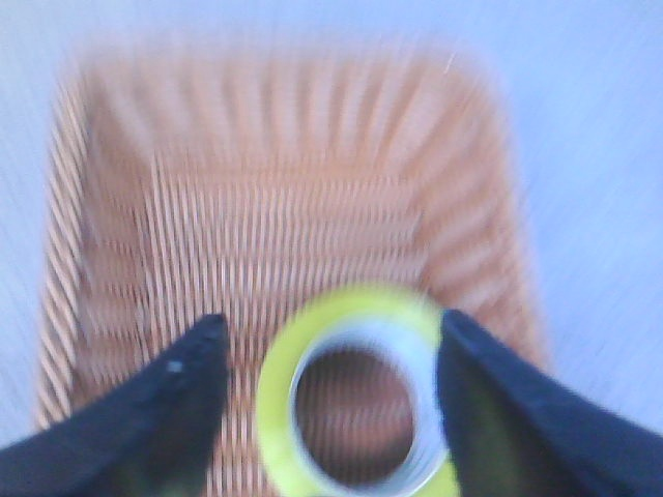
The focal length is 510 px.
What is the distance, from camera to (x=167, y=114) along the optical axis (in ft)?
0.946

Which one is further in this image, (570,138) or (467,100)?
(570,138)

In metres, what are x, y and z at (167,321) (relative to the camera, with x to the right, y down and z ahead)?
(-0.092, 0.052, 0.286)

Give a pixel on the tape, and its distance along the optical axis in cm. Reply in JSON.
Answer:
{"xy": [278, 398], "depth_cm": 23.8}

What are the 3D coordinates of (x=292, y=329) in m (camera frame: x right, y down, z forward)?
(-0.019, 0.049, 0.247)

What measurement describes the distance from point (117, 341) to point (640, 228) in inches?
13.97

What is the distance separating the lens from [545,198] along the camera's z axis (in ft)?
1.206

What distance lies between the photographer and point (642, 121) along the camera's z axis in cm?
40.7

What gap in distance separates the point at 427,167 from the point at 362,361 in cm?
13.0

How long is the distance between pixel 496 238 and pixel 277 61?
155mm

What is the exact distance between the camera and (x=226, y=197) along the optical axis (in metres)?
0.312

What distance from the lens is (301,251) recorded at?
1.019 feet

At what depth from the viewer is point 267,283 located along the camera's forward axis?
301 mm

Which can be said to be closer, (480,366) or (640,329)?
(480,366)

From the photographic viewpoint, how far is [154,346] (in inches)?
11.05

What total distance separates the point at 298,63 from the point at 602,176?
0.811 ft

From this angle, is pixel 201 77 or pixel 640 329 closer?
pixel 201 77

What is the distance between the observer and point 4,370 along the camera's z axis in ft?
0.896
